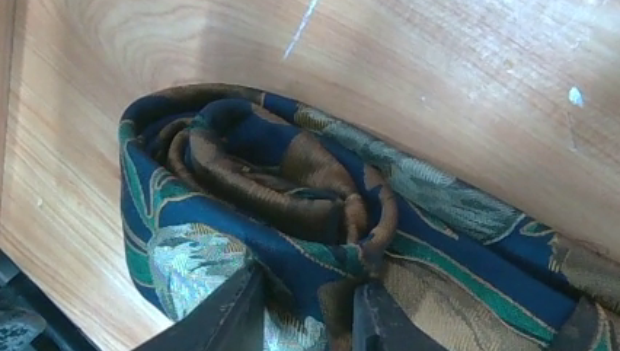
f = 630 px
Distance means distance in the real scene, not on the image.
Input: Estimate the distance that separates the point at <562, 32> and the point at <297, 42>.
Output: Approximately 6.9cm.
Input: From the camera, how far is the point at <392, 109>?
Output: Looks like 15.9cm.
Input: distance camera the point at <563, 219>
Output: Maybe 14.3cm.
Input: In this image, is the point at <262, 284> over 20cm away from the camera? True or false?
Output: False
